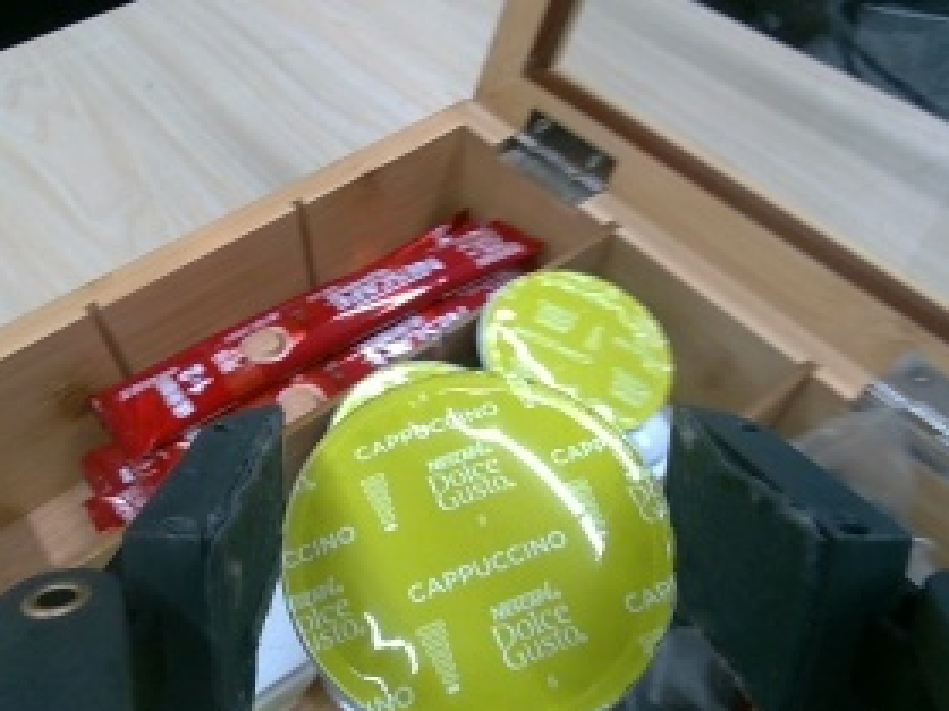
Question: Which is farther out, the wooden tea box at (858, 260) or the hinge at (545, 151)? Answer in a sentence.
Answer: In this photo, of the wooden tea box at (858, 260) and the hinge at (545, 151), the more distant one is the hinge.

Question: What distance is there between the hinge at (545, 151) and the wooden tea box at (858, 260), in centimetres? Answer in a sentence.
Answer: The wooden tea box at (858, 260) lies at a distance from the hinge at (545, 151) of about 10.2 cm.

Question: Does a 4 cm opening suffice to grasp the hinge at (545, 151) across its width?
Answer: Yes.

